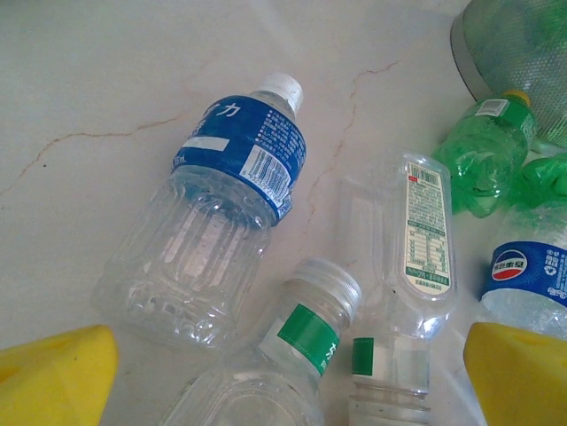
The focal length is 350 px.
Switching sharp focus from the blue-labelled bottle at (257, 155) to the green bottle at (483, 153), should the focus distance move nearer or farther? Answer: Farther.
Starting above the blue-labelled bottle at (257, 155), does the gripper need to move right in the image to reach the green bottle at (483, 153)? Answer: Yes.
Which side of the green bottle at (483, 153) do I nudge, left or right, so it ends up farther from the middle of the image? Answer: Left.
